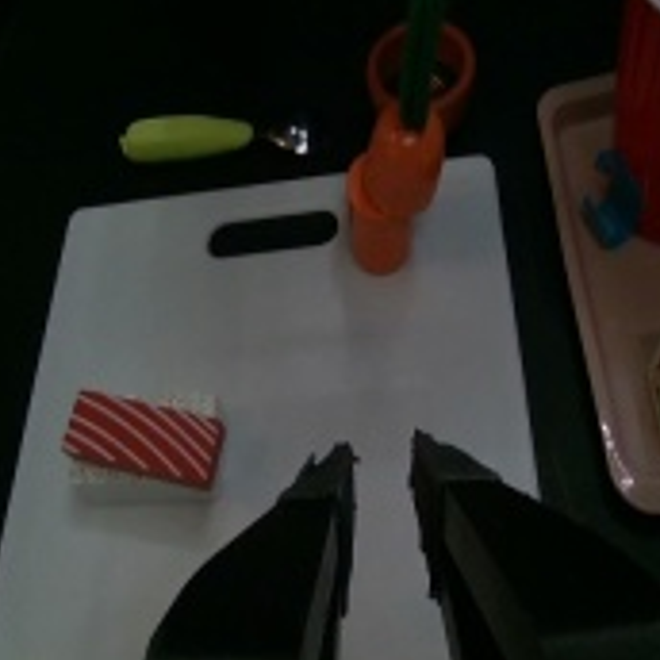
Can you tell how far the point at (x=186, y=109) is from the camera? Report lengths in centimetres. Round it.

46

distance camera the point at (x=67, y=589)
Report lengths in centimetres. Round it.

30

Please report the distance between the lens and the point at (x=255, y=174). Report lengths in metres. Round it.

0.41

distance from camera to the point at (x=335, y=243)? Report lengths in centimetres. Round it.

37

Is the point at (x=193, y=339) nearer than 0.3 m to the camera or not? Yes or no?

No.

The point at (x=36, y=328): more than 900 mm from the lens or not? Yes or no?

No.

